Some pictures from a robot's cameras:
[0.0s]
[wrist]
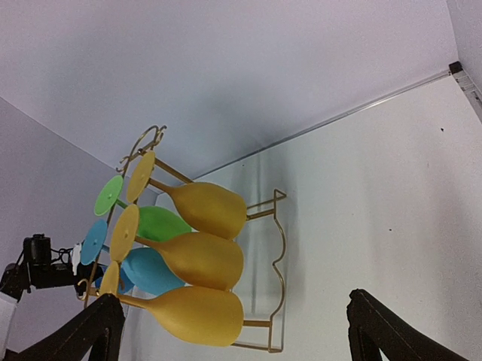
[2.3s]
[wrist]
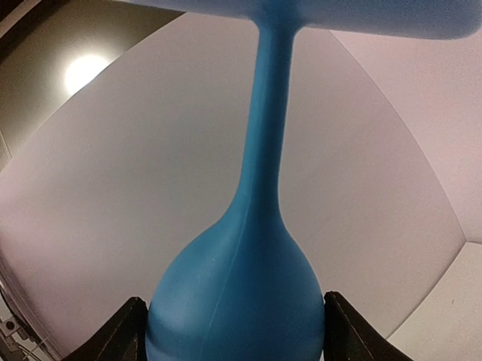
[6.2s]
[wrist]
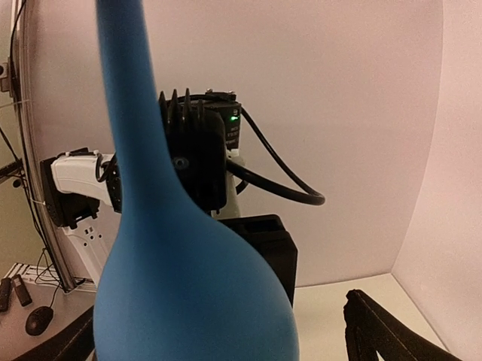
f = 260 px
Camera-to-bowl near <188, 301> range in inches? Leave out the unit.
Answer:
2.4
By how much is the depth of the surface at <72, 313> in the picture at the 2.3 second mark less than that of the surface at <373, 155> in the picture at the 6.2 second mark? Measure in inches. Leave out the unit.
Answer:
4.6
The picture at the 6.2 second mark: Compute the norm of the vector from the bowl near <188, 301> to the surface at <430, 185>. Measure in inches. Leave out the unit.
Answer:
31.2
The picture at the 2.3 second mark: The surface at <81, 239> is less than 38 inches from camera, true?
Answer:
Yes.
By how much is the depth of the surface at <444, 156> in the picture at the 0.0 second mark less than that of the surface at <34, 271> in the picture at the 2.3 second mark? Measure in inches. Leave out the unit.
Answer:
4.5
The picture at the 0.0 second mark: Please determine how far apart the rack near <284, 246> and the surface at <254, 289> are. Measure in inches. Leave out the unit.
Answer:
4.5
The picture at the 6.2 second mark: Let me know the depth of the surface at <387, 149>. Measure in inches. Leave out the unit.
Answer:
23.2
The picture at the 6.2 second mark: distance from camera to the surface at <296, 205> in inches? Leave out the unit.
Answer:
24.4
